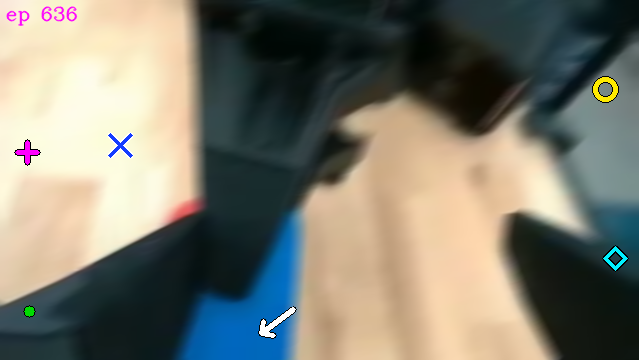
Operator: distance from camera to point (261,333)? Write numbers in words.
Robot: Eleven centimetres
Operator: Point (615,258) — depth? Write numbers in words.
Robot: Eight centimetres
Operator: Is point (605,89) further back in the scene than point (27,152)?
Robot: Yes
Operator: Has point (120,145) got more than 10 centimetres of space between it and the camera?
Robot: Yes
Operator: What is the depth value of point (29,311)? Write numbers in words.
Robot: Six centimetres
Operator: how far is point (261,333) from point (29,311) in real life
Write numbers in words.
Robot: Six centimetres
